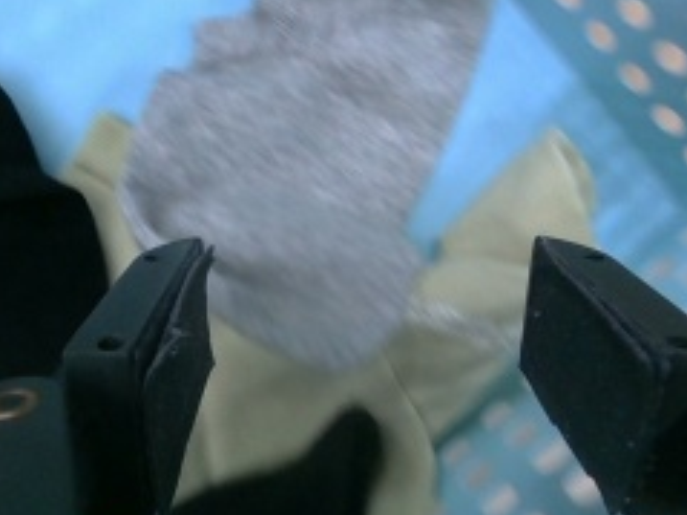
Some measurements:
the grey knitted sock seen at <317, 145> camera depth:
17.4 cm.
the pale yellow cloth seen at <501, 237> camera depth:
17.3 cm.
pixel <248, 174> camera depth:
16.5 cm.
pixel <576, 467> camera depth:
13.0 cm.
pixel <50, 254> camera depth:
15.5 cm.
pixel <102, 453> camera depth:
6.9 cm.
